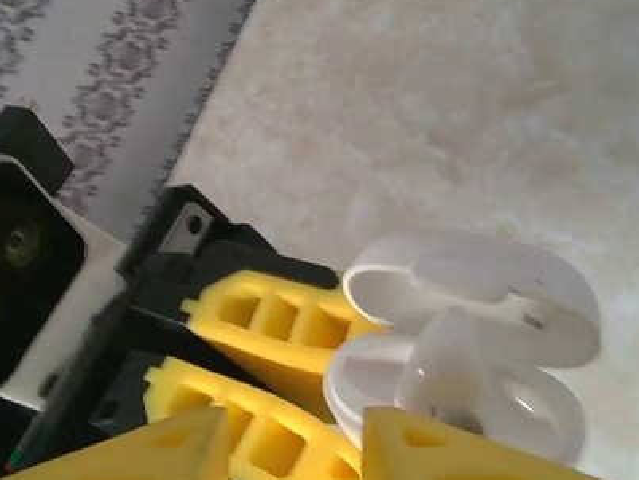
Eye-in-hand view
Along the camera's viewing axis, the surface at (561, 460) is 10.7 centimeters out.
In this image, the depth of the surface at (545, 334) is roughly 11.0 centimeters.
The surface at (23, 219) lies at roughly 13.3 centimeters from the camera.
